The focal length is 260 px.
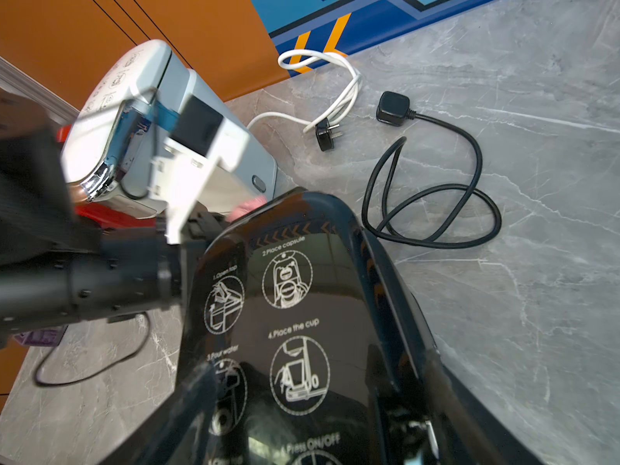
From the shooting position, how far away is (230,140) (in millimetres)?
195

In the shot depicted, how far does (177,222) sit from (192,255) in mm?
29

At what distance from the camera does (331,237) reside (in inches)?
4.29

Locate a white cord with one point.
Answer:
[354,83]

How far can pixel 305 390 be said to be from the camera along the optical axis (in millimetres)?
87

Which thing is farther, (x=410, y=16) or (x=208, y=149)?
(x=410, y=16)

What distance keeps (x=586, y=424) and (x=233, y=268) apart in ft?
1.041

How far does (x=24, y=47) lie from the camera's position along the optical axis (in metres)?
0.592

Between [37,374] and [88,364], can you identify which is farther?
[37,374]

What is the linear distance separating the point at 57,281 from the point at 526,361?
0.378 meters

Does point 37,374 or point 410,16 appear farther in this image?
point 37,374

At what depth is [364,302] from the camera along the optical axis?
0.093 m

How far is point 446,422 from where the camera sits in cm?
7.6

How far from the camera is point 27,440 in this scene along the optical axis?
496mm

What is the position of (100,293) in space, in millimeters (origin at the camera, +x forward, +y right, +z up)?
(170, -131, -36)

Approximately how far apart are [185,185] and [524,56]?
485 millimetres

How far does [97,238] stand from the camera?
6.85 inches

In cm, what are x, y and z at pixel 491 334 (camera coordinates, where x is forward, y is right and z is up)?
(26.3, 18.9, -9.9)
